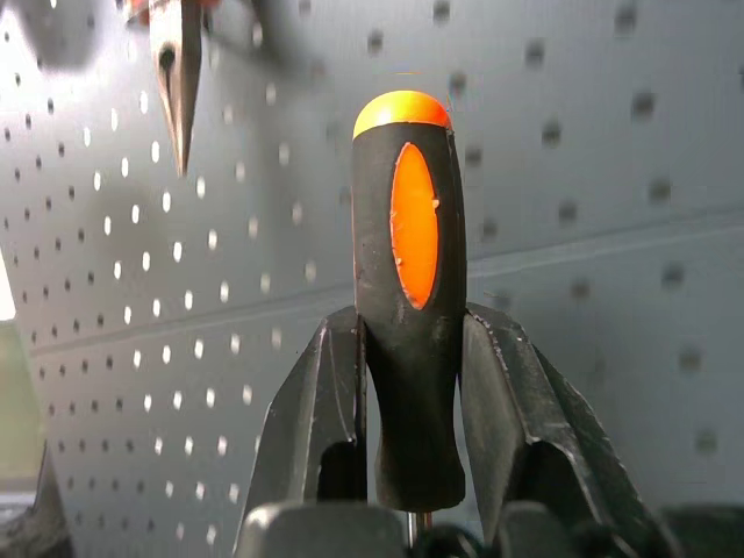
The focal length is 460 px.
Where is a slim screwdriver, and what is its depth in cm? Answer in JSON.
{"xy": [405, 234], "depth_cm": 8.7}
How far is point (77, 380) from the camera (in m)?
0.264
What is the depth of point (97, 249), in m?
0.249
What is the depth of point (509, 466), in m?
0.066
